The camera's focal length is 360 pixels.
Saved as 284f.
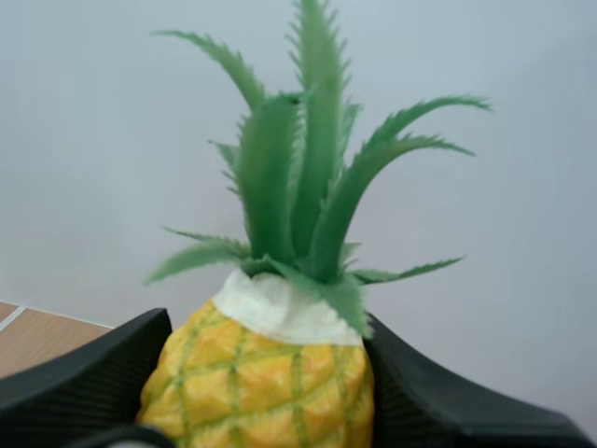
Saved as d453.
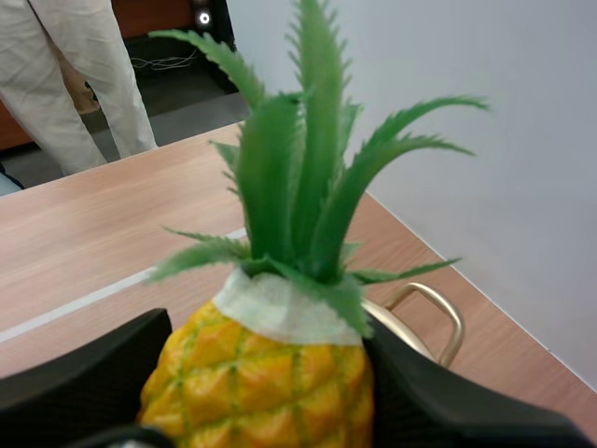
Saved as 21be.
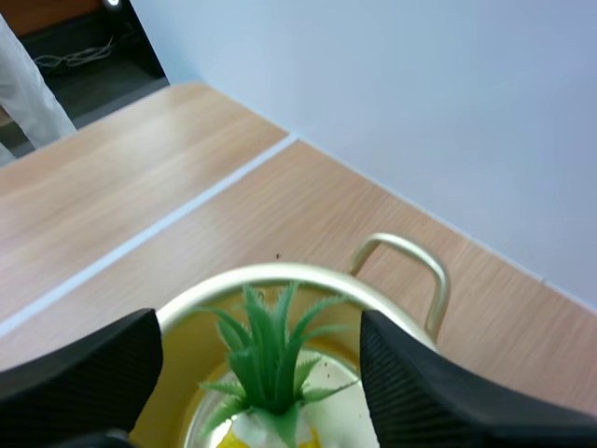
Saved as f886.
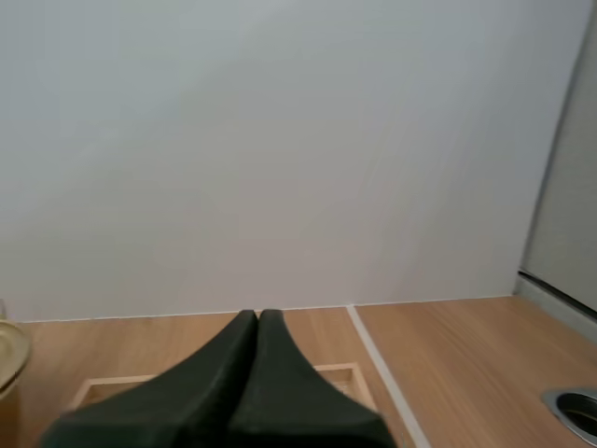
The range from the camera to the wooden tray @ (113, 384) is 32.5 centimeters.
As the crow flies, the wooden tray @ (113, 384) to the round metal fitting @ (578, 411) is 43.0 centimeters.
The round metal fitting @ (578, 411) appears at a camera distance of 33.3 centimeters.
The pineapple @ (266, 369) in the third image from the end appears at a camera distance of 7.4 centimeters.
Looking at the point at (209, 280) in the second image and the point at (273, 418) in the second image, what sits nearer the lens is the point at (273, 418) in the second image.
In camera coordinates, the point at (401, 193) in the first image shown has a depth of 27.1 centimeters.
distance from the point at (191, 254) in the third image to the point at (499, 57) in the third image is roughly 25.1 centimeters
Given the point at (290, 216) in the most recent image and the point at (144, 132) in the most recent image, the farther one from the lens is the point at (290, 216) in the most recent image.
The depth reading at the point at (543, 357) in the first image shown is 33.4 centimeters.
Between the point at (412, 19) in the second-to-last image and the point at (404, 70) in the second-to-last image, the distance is 3.2 centimeters.
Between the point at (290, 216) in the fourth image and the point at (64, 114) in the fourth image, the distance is 27.8 centimeters.
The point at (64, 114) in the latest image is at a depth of 38.7 centimeters.
